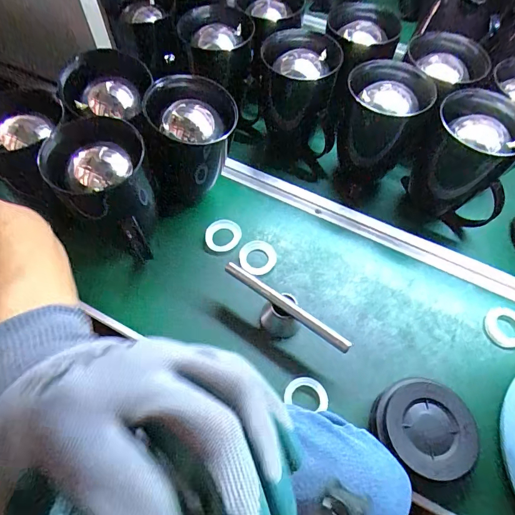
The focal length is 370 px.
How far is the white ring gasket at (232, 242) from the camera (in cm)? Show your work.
Edge pixels: (204, 236), (241, 236)
Real span across the view: about 6.2 cm
Span in pixels = 241 - 204 = 37 px
Depth = focal length * real span / span in pixels = 370 * 6.2 / 37 = 62.0 cm
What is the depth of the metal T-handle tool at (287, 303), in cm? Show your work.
Edge pixels: (225, 265), (350, 348)
Real span across the view: about 21.3 cm
Span in pixels = sqrt((350 - 225)^2 + (348 - 265)^2) = 150 px
Depth = focal length * real span / span in pixels = 370 * 21.3 / 150 = 52.5 cm
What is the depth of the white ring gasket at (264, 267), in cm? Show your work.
Edge pixels: (238, 257), (277, 257)
Real span across the view: about 6.2 cm
Span in pixels = 277 - 238 = 39 px
Depth = focal length * real span / span in pixels = 370 * 6.2 / 39 = 58.8 cm
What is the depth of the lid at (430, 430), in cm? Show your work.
Edge pixels: (384, 389), (469, 472)
Real span across the view: about 15.0 cm
Span in pixels = sqrt((469 - 384)^2 + (472 - 389)^2) = 119 px
Depth = focal length * real span / span in pixels = 370 * 15.0 / 119 = 46.6 cm
